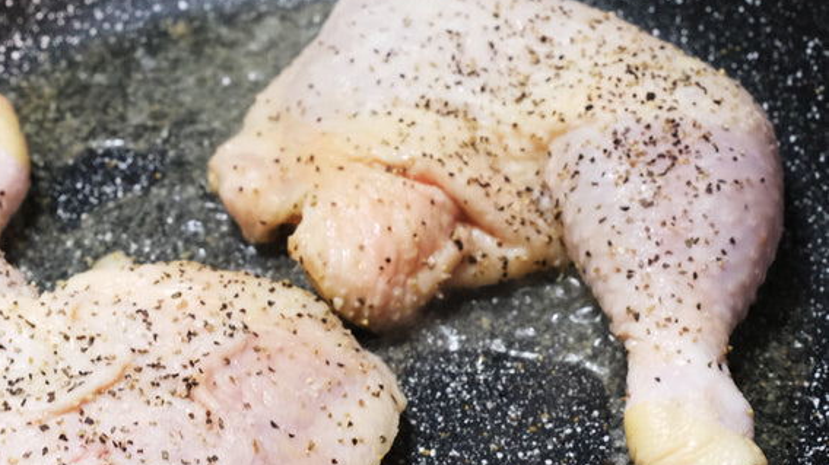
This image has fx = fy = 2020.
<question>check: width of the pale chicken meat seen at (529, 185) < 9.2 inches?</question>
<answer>yes</answer>
